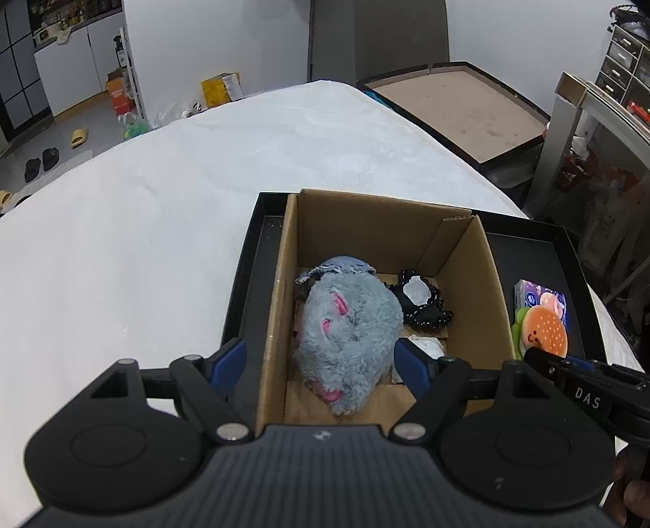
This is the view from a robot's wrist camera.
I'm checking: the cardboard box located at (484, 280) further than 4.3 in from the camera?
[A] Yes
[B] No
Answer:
A
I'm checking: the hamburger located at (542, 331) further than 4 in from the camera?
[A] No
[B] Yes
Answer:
B
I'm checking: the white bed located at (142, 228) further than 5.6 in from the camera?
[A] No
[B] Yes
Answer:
B
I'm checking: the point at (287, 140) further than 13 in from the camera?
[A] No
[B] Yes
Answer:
B
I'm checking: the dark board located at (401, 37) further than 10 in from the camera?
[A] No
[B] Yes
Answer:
B
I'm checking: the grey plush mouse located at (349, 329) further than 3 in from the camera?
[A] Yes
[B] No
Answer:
A
